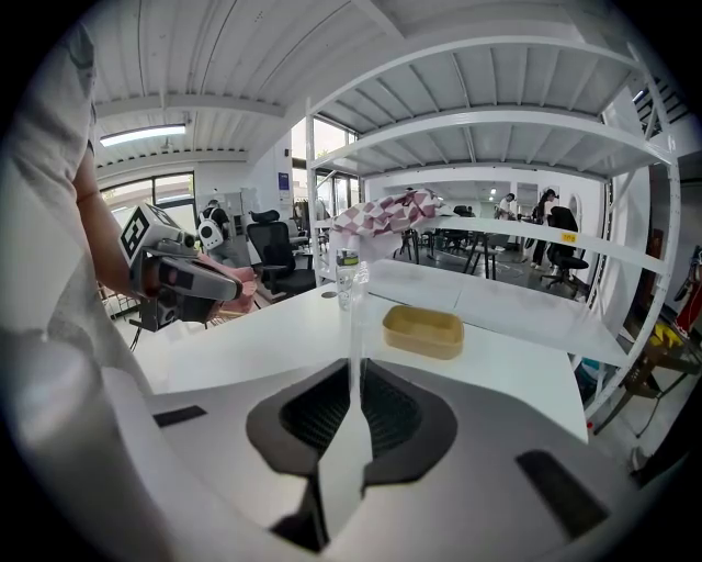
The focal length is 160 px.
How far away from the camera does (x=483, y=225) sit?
1.656ft

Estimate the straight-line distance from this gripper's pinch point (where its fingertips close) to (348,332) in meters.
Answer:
0.293

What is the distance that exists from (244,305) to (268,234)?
754mm

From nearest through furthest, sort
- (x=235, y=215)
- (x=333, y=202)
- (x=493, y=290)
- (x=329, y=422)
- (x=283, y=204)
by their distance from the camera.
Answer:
(x=329, y=422) < (x=493, y=290) < (x=235, y=215) < (x=283, y=204) < (x=333, y=202)

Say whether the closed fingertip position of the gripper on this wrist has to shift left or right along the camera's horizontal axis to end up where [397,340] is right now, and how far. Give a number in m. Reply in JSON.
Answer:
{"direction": "right", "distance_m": 0.095}

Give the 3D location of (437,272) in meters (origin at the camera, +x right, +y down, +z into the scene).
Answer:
(0.612, -0.054, 1.143)

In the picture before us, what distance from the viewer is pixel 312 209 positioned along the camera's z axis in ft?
3.629

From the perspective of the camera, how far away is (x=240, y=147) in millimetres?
2610

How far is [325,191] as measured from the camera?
4.929m

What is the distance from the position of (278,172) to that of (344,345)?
4.680 metres

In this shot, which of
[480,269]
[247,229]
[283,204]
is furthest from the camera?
[283,204]

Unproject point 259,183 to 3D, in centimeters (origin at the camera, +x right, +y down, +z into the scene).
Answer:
(-222.4, -227.0, 328.0)

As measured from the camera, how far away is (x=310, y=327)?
0.410 metres

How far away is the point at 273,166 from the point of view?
3410 millimetres

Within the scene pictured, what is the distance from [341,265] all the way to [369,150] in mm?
834

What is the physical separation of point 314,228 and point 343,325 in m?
0.919

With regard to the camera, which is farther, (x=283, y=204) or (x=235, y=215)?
(x=283, y=204)

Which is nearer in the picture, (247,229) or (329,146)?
(247,229)

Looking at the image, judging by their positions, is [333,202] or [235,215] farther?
[333,202]

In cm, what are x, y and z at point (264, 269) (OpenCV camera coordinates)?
(-74.9, -9.0, 129.8)

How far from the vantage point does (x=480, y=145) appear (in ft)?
1.910

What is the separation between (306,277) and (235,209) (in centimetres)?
272.4

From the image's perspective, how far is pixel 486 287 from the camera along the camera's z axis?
2.862 ft

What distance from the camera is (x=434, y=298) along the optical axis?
0.780 metres

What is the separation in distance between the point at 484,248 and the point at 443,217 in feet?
4.673

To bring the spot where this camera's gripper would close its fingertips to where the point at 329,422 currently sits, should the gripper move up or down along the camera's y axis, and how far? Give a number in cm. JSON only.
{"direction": "down", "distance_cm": 3.1}

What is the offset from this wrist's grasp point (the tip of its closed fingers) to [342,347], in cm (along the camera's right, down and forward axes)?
(-1.7, 9.2, 23.5)
